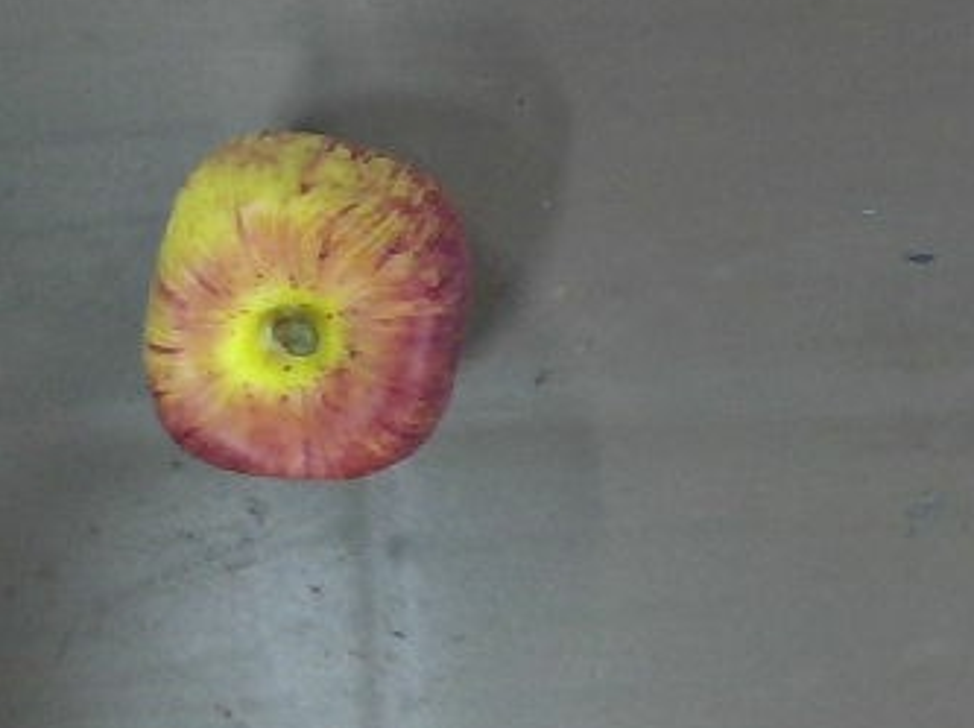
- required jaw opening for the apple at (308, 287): 0.057 m.
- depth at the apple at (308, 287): 0.251 m.
